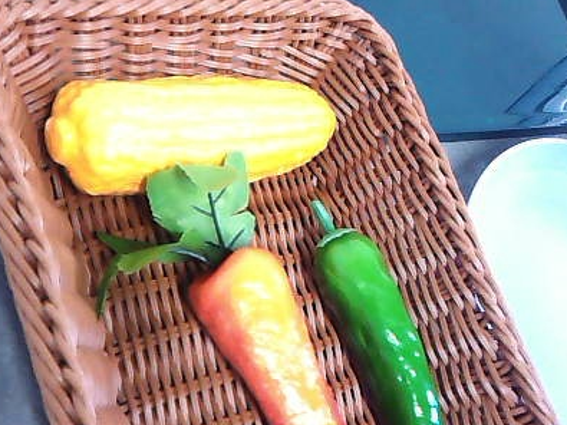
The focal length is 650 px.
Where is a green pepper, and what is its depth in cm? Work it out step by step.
Pixel: (359, 287)
Opposite edges: (348, 346), (411, 318)
Size in the image = sqrt((411 - 348)^2 + (346 - 318)^2) = 69 px
Real size ≈ 3.1 cm
Depth = focal length * real size / size in the image = 650 * 3.1 / 69 = 29.2 cm
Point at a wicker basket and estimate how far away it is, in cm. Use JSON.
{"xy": [138, 374], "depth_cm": 26.6}
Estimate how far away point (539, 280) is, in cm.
39.2
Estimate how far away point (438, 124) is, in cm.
39.5
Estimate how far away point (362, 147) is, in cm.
32.0
